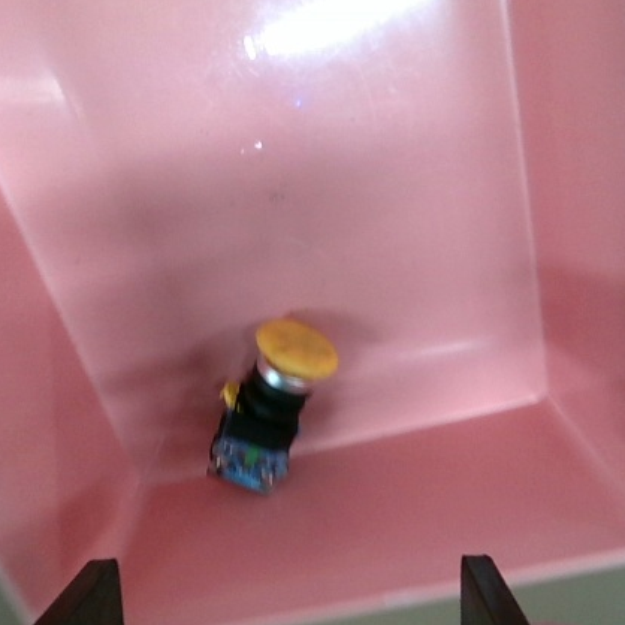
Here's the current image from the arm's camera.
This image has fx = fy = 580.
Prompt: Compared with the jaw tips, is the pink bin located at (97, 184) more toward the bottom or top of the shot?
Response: The pink bin located at (97, 184) is closer to the top edge than the jaw tips.

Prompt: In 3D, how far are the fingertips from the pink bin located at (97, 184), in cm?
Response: Around 17.7 cm to the pink bin located at (97, 184).

